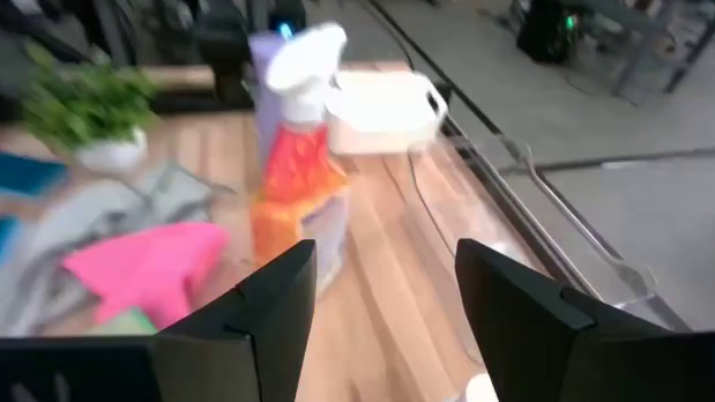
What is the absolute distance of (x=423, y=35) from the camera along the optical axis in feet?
10.928

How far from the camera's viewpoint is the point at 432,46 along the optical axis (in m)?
3.176

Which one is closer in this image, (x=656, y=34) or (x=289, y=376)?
(x=289, y=376)

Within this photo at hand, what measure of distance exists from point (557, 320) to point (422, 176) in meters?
0.534

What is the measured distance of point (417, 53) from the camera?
3038 millimetres

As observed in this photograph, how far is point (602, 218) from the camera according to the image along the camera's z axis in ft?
5.960

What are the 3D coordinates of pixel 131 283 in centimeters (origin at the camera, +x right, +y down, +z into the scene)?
(-21.6, 7.9, 35.6)

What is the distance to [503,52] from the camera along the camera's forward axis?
10.582 ft

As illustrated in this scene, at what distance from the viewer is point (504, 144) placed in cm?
219.2

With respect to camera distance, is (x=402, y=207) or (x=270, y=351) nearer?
(x=270, y=351)

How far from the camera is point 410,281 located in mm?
445

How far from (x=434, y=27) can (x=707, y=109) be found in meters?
2.238

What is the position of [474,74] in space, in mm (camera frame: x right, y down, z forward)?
(898, -975, 2858)

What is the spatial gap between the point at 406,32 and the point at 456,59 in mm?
616

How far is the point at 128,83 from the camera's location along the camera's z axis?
467 mm

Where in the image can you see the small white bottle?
(482, 391)

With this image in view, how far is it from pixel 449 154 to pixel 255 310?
60.8 cm

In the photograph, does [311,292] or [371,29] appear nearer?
[311,292]
